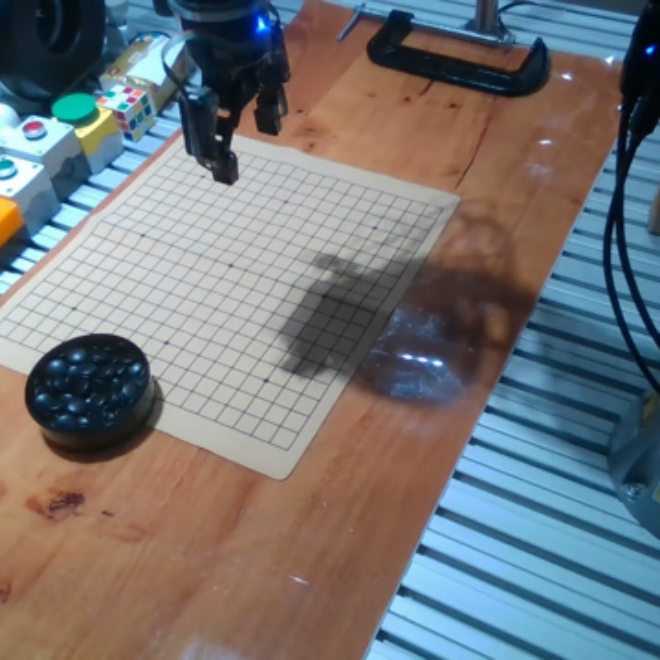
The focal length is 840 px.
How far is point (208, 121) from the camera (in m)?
0.74
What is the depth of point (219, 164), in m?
0.79
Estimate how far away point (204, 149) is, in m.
0.76
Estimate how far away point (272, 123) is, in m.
0.86
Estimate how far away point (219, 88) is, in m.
0.75
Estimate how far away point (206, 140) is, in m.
0.75
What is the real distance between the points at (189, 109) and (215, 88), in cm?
3.1
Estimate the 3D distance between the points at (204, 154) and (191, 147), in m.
0.01
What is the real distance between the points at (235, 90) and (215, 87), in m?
0.02
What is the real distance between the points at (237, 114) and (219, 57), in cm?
6.1
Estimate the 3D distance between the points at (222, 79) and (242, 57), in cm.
3.0
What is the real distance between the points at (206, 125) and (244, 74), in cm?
7.0
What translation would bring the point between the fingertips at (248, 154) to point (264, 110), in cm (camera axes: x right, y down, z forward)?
1.6, -4.6, 0.7
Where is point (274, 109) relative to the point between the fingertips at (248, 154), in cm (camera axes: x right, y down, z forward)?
2.6, -4.6, 0.0
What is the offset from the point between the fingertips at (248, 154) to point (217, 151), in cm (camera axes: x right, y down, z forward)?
-2.0, 1.1, -6.7
